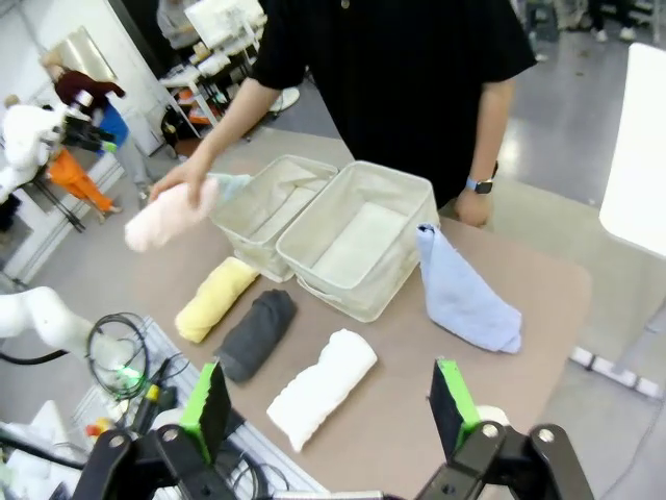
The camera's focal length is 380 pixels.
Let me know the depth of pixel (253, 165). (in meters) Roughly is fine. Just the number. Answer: 1.2
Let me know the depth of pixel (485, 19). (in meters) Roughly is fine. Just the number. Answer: 0.5
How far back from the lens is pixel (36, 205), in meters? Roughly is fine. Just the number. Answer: 3.1
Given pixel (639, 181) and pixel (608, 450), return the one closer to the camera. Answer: pixel (639, 181)
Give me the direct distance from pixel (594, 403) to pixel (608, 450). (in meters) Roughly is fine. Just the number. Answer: 0.2
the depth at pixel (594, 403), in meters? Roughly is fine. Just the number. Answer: 1.2
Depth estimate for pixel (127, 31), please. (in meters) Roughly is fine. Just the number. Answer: 3.3
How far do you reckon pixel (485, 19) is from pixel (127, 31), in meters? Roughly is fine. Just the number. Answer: 4.3
